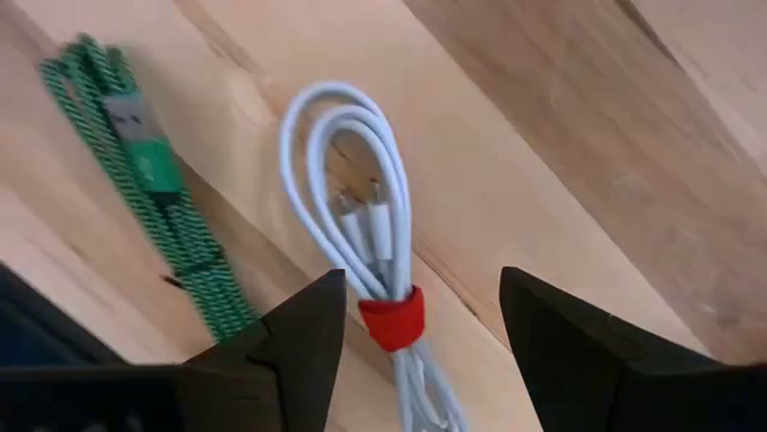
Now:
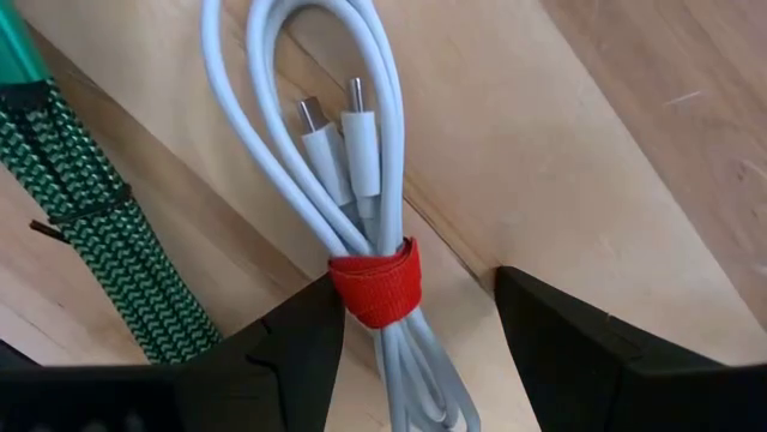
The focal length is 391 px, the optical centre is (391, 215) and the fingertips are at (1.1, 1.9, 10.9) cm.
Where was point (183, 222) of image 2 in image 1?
[260, 274]
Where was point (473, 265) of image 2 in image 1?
[474, 306]
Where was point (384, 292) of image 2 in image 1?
[396, 326]
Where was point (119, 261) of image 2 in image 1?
[216, 301]
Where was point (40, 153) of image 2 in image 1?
[172, 230]
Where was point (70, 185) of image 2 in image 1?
[188, 250]
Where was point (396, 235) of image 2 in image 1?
[405, 286]
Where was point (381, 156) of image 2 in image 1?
[393, 233]
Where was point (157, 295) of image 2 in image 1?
[240, 326]
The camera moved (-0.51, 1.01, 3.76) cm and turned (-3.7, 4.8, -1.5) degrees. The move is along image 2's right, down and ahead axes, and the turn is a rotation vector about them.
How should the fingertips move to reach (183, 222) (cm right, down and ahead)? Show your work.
In image 1: (260, 274)
Lens distortion: small
Without the rotation = (260, 274) rotated by (3.7, -4.8, 1.5) degrees = (222, 246)
Parallax in x = 222 - 183 = 39 px
Pixels from centre = 222 - 391 = -169 px
Depth = (focal length × move right - pixels from centre × move ahead) / parallax = (391 × (-0.51) - (-169) × 3.76) / 39 = (-199.41 - (-635.44)) / 39 = 436.03 / 39 = 11.2 cm
Right of the camera = (x - centre x) × depth / focal length = (183 - 391) × 11.2 / 391 = -6.0 cm
Down from the camera = (y - centre y) × depth / focal length = (222 - 215) × 11.2 / 391 = 0.2 cm
Offset = (right, down, depth) - fingertips = (-6.0, 0.2, 11.2) - (1.1, 1.9, 10.9) = (-7.1, -1.7, 0.3) cm
Would the fingertips close on that exact spot? no
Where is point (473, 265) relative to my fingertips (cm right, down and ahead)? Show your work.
In image 1: (474, 306)
Lens distortion: small
Without the rotation = (474, 306) rotated by (3.7, -4.8, 1.5) degrees = (437, 280)
Parallax in x = 437 - 473 = -36 px
Pixels from centre = 437 - 391 = 46 px
Depth = (focal length × move right - pixels from centre × move ahead) / parallax = (391 × (-0.51) - 46 × 3.76) / (-36) = (-199.41 - 172.96) / (-36) = -372.37 / (-36) = 10.3 cm
Right of the camera = (x - centre x) × depth / focal length = (473 - 391) × 10.3 / 391 = 2.2 cm
Down from the camera = (y - centre y) × depth / focal length = (265 - 215) × 10.3 / 391 = 1.3 cm
Offset = (right, down, depth) - fingertips = (2.2, 1.3, 10.3) - (1.1, 1.9, 10.9) = (1.1, -0.6, -0.6) cm
Would the fingertips close on that exact spot? yes
